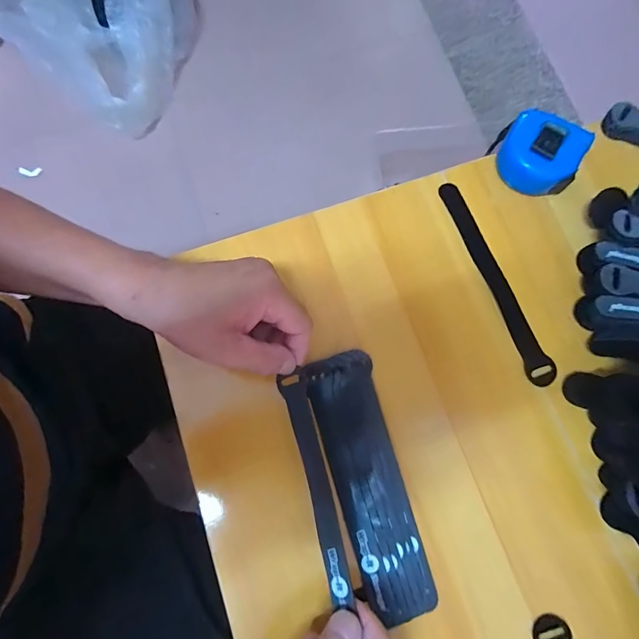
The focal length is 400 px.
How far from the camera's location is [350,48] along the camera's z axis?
1104mm

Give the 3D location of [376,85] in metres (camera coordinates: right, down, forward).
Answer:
(0.155, -0.635, 1.085)

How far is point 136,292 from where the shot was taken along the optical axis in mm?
266

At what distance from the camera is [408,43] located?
3.504ft

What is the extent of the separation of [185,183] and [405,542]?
1067 millimetres

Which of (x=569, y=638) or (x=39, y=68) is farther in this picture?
(x=39, y=68)

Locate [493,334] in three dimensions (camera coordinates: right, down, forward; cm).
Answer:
(15.1, 1.3, 34.6)

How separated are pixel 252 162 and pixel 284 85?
0.733ft

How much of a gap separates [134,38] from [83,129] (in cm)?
23.6

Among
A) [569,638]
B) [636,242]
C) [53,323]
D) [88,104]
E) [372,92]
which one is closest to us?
[569,638]

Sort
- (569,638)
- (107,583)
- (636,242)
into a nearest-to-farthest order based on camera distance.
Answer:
(569,638) < (636,242) < (107,583)

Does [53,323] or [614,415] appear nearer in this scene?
[614,415]

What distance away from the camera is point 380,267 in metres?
0.350

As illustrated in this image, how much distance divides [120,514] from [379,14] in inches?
50.49

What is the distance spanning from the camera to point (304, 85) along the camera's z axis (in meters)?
1.118

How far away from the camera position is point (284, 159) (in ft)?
3.767

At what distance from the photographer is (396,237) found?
1.156ft

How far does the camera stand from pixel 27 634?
0.371 m

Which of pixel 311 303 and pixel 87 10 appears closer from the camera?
pixel 311 303

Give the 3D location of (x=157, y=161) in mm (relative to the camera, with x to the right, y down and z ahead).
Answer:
(-423, -414, 1047)

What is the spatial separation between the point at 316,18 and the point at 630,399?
49.10 inches

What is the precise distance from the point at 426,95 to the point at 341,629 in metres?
1.155

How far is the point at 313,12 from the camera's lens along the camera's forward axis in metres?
1.118
